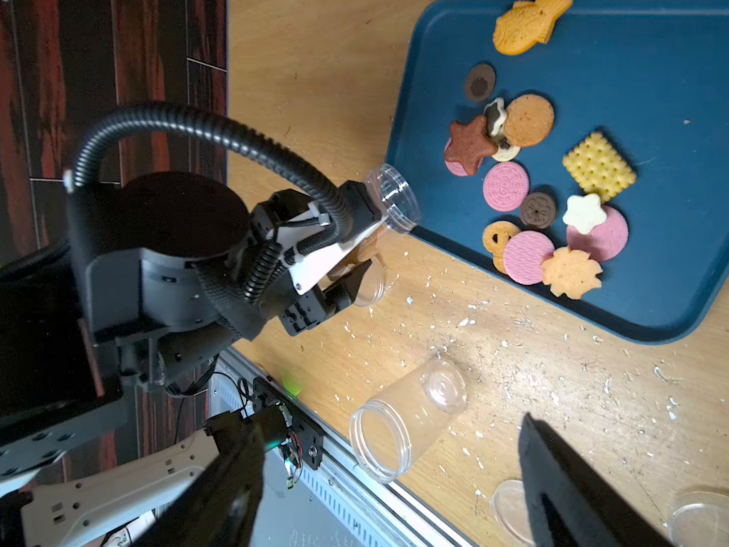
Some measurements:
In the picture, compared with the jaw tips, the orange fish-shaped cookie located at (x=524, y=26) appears higher.
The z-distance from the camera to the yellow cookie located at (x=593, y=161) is 25.8 centimetres.
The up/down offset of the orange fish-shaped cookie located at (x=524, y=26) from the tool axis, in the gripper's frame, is 12.2 centimetres up.
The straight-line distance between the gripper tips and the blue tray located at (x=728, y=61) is 29.9 centimetres.
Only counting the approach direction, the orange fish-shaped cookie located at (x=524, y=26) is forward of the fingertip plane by 25.8 centimetres.
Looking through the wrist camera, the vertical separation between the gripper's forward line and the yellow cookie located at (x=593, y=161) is 3.2 centimetres up.
